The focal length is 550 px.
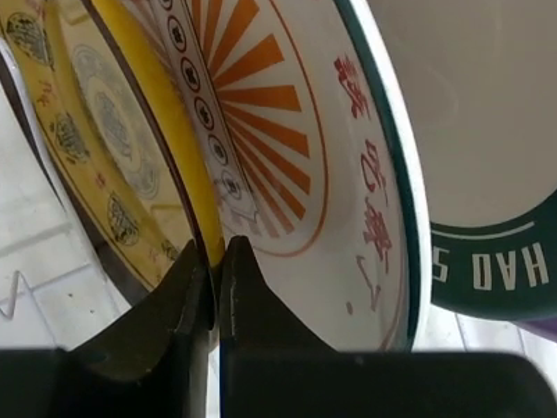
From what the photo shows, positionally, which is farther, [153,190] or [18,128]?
[18,128]

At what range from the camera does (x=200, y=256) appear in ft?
0.409

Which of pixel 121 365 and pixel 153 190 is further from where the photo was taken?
pixel 153 190

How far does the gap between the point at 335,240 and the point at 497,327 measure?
22.1 centimetres

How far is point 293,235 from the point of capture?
0.153m

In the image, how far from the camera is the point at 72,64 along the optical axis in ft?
0.571

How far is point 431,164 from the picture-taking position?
0.179 meters

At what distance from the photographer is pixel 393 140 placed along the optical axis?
92mm

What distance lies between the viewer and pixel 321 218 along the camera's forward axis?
13.7 centimetres

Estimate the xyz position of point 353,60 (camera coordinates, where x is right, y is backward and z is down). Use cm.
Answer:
(1.3, -9.3, -2.5)

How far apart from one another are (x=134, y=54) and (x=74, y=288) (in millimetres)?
173

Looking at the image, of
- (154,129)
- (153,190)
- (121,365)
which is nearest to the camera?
(121,365)

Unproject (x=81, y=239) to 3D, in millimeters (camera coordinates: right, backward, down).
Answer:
(-93, -254, 14)

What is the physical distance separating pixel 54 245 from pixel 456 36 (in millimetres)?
195

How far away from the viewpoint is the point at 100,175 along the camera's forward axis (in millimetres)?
196

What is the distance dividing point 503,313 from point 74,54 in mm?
153

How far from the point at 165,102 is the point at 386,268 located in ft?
0.196

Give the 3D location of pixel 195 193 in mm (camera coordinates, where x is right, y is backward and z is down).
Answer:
(-19, -123, -3)

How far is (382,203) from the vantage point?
0.105 m

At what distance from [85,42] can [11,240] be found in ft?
0.423

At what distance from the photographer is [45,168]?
217 mm

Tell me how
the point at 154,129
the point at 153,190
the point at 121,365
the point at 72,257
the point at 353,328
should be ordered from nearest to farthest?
the point at 121,365, the point at 154,129, the point at 353,328, the point at 153,190, the point at 72,257
